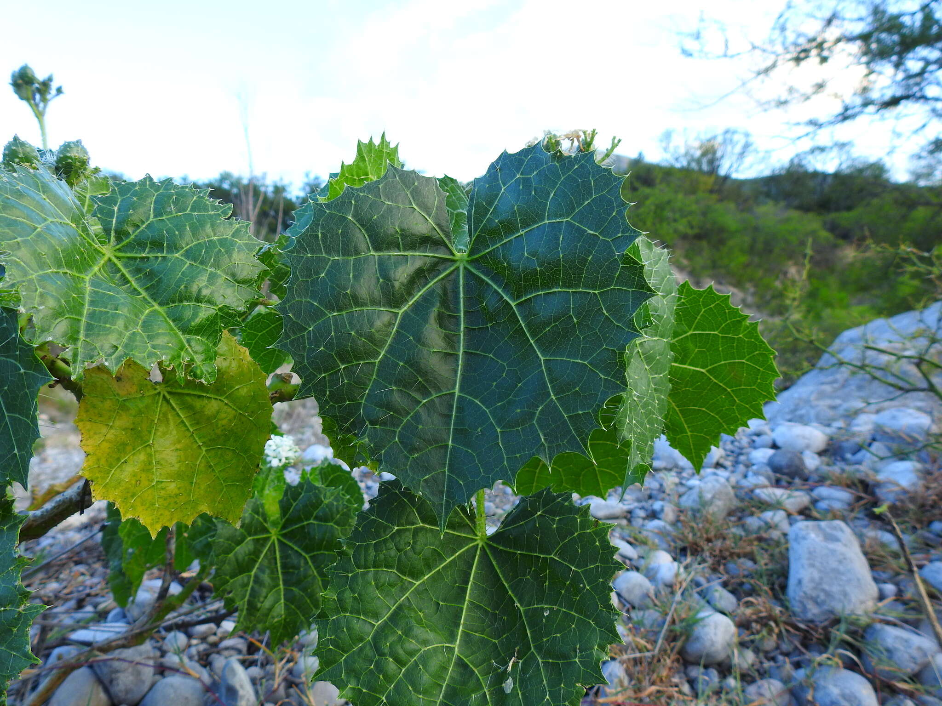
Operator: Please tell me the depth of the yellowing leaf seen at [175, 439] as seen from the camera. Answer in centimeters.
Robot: approximately 38.3 centimeters
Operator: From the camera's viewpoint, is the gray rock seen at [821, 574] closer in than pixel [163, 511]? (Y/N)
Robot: N
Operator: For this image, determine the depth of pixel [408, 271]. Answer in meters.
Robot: approximately 0.329 meters
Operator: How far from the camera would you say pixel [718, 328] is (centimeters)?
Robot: approximately 46.3 centimeters
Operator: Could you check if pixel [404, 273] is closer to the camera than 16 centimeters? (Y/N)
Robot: N
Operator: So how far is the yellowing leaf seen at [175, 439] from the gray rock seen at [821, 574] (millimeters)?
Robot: approximately 1191 millimeters
